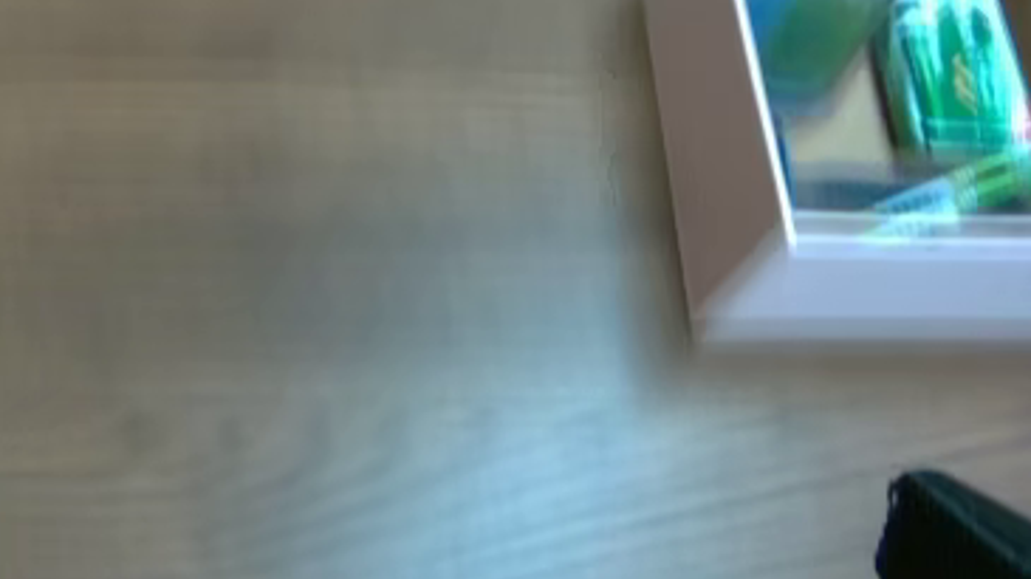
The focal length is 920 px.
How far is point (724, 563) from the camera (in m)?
0.334
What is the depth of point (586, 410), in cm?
35.9
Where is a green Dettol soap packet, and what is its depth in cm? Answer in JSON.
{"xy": [947, 60], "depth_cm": 41.0}
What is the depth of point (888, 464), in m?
0.355
